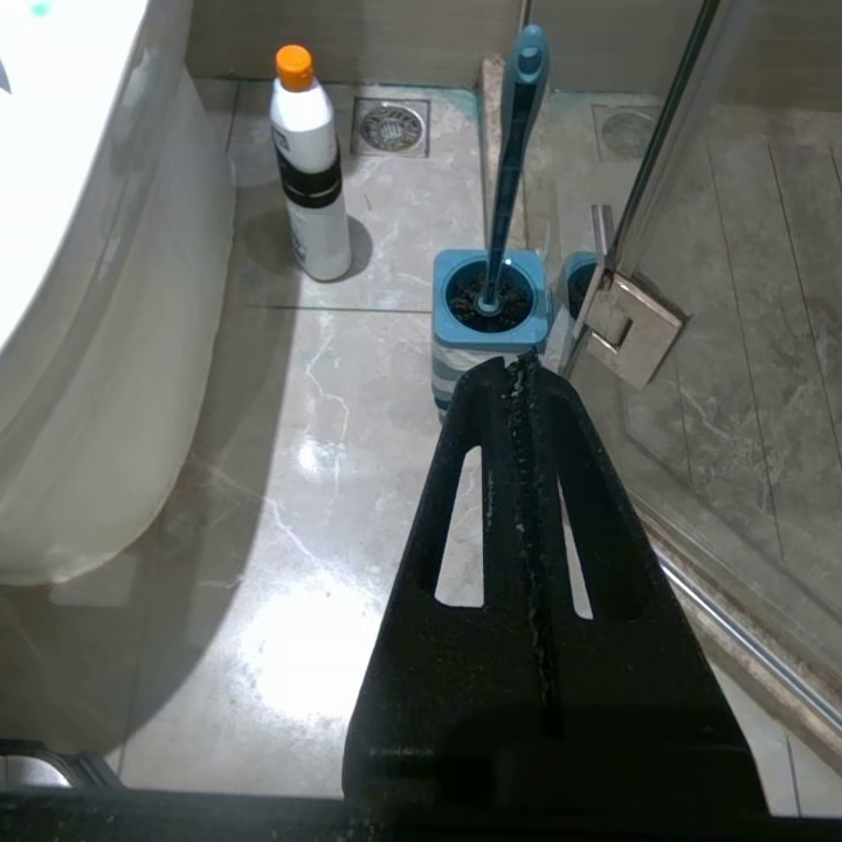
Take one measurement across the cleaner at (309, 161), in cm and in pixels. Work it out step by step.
Real size ≈ 5.5 cm
Opposite edges: (279, 166), (338, 158)
Apparent size = √((338 - 279)² + (166 - 158)²) = 60 px
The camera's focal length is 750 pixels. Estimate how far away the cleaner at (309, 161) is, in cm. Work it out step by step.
Depth = focal length × real size / apparent size = 750 × 5.5 / 60 = 68.8 cm
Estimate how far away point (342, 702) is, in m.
0.654
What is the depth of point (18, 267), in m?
0.377
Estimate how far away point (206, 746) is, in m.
0.634
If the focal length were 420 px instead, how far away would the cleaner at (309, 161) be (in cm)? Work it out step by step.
Depth = focal length × real size / apparent size = 420 × 5.5 / 60 = 38.5 cm
